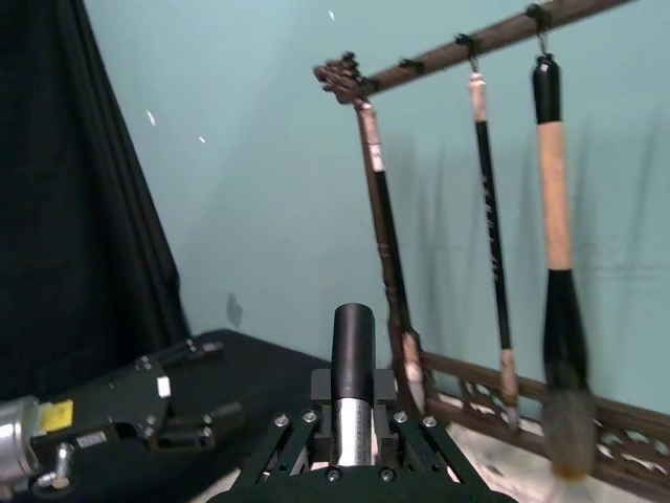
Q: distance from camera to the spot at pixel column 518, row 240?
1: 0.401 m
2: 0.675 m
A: 1
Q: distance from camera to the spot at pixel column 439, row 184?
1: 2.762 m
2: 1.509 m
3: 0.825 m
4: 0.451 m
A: 4
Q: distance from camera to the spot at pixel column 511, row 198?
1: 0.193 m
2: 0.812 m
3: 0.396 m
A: 3
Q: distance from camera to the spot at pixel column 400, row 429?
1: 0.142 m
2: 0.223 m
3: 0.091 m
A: 1
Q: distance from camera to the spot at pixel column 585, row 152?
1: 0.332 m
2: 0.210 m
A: 1
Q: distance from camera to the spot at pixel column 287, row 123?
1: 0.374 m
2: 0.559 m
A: 2
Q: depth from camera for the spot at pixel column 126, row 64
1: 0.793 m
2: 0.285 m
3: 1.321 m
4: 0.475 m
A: 1
